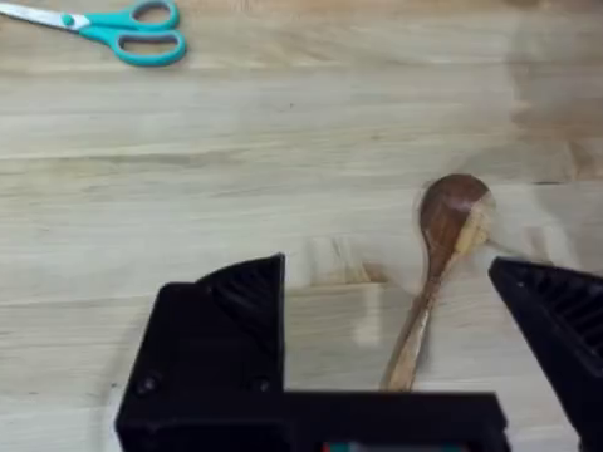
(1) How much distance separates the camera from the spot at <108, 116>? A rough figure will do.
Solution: 0.44 meters
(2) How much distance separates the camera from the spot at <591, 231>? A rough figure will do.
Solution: 0.46 meters
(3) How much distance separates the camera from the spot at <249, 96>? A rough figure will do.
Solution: 0.46 meters
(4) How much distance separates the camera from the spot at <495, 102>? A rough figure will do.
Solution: 0.49 meters
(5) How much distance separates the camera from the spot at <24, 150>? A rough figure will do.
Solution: 0.43 meters
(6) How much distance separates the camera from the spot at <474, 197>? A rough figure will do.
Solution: 0.44 meters
